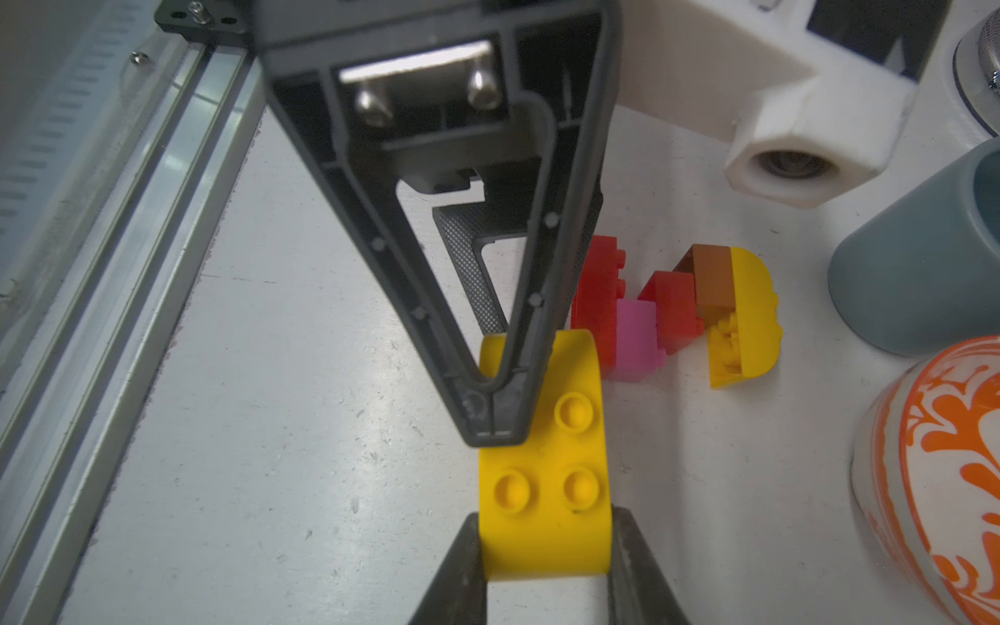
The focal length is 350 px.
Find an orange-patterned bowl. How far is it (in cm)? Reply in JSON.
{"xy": [925, 465], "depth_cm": 13.3}
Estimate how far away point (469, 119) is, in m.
0.068
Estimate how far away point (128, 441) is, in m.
0.175
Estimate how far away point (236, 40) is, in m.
0.249
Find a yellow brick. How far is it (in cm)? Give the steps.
Pixel: (543, 480)
Edges: (479, 458), (605, 451)
Size in pixels = √((605 − 479)² + (458 − 451)²) = 126 px
Physical size ≈ 3.2 cm
Distance = focal length × physical size / size in pixels = 350 × 3.2 / 126 = 8.9 cm
